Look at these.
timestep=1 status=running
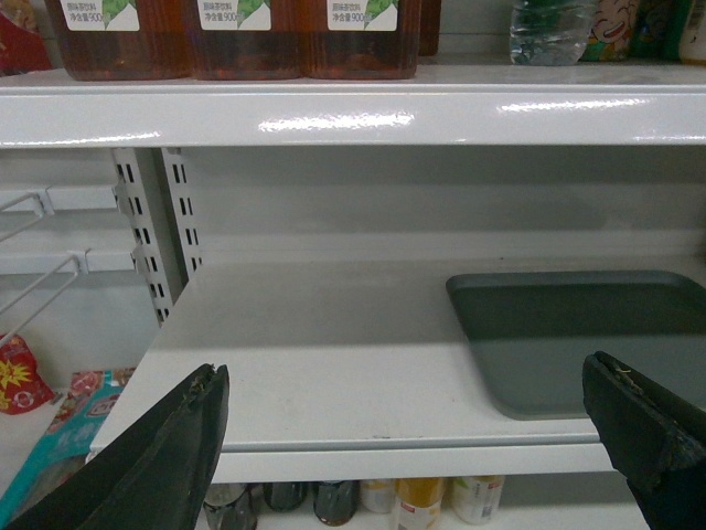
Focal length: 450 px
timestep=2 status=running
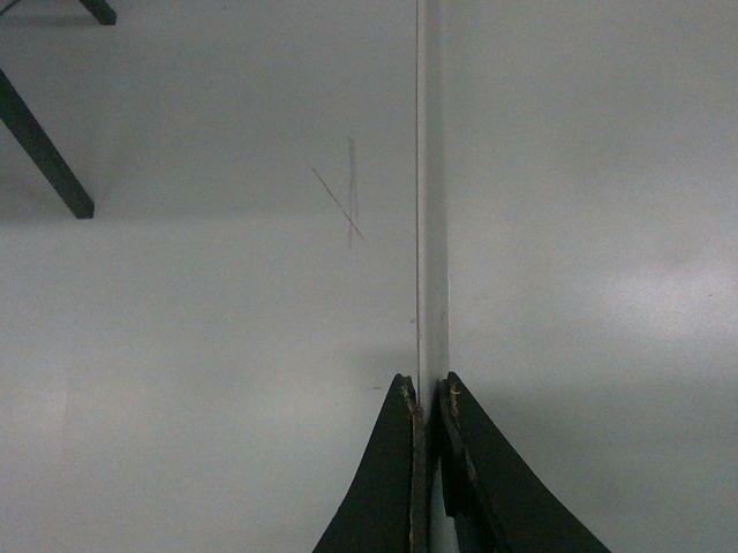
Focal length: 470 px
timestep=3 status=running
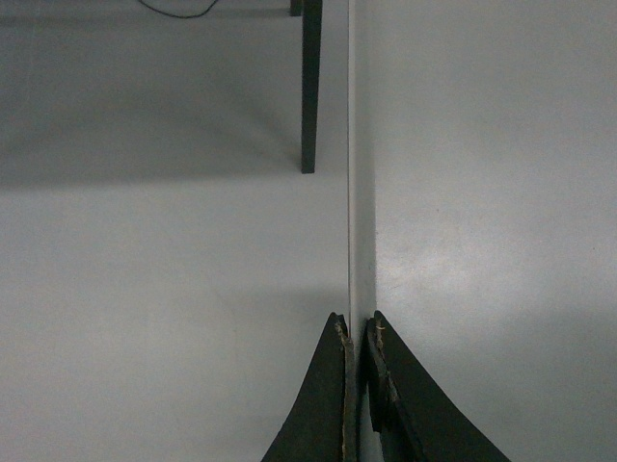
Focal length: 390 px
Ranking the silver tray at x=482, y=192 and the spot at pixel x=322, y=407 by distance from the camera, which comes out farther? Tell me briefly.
The silver tray at x=482, y=192, I'd say.

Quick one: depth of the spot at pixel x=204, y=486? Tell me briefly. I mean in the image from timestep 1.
Approximately 9.2 centimeters.

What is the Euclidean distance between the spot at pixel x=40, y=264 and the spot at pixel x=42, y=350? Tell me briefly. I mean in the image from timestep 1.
About 16.3 centimeters.

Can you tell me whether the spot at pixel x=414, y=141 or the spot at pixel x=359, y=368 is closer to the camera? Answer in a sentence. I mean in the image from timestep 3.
I'd say the spot at pixel x=359, y=368.

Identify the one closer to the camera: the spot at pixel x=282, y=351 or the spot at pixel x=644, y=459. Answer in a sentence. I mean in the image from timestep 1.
The spot at pixel x=644, y=459 is nearer.

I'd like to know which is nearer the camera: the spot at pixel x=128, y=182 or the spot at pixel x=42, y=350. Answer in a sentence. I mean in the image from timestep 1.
The nearer one is the spot at pixel x=128, y=182.

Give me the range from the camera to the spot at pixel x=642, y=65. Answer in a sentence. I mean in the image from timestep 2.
The spot at pixel x=642, y=65 sits about 13.0 centimeters away.

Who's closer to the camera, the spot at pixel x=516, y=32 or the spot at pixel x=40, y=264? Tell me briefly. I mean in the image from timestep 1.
The spot at pixel x=516, y=32, I think.

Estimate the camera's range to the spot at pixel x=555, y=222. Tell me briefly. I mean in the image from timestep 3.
Approximately 11.8 centimeters.

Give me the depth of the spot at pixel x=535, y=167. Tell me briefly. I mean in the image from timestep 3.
Close to 11.9 centimeters.

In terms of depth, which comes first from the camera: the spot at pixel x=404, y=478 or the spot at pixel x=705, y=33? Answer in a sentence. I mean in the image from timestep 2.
The spot at pixel x=404, y=478 is nearer.

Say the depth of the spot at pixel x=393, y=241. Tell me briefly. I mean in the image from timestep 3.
About 11.6 centimeters.

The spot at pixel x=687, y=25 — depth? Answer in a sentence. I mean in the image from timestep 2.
It's about 13.9 centimeters away.

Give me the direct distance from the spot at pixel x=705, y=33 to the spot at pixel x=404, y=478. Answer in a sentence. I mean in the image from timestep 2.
I get 15.7 centimeters.

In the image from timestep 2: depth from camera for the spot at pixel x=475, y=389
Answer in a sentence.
I'd estimate 11.3 centimeters.

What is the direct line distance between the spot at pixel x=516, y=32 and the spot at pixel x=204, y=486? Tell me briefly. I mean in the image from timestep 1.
approx 40.1 centimeters

